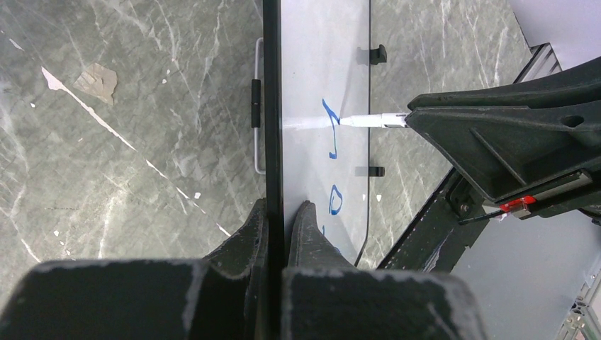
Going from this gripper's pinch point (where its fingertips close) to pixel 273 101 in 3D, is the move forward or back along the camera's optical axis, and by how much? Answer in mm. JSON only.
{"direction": "back", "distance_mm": 39}

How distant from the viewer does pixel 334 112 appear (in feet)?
0.628

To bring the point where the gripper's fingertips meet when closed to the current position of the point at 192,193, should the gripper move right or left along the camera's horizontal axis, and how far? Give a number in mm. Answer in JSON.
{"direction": "left", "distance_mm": 108}

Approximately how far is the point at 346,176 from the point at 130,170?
0.212 m

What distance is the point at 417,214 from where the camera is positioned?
46.4cm

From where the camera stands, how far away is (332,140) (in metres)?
0.184

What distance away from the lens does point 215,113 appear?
0.329m

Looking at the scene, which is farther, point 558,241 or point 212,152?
point 558,241

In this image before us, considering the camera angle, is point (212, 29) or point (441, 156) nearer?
point (212, 29)

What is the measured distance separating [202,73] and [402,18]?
29.4 cm

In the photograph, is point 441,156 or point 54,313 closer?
point 54,313

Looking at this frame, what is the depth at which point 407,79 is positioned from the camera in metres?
0.440

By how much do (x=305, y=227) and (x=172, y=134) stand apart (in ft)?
0.821

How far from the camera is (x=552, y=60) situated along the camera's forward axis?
585mm

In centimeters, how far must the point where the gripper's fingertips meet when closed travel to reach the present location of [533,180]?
14.9

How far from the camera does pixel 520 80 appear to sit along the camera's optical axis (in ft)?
1.806

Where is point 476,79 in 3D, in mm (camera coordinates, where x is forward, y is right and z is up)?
(504, 294, 153)

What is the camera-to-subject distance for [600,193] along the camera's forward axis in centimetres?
16.7

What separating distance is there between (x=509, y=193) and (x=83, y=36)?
1.201 feet

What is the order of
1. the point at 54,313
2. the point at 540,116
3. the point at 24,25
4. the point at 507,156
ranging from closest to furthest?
the point at 54,313 → the point at 540,116 → the point at 507,156 → the point at 24,25

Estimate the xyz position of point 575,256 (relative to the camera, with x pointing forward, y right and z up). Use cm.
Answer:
(67.3, 61.4, -18.7)

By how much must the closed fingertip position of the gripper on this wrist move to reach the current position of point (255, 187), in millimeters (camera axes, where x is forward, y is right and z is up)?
(205, -45, 0)

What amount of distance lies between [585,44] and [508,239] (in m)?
0.377

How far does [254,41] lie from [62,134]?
0.210m

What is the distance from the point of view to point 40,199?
270mm

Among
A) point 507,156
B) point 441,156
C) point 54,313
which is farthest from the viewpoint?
point 441,156

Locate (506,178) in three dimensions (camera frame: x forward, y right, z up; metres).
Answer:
(0.194, 0.133, -0.004)
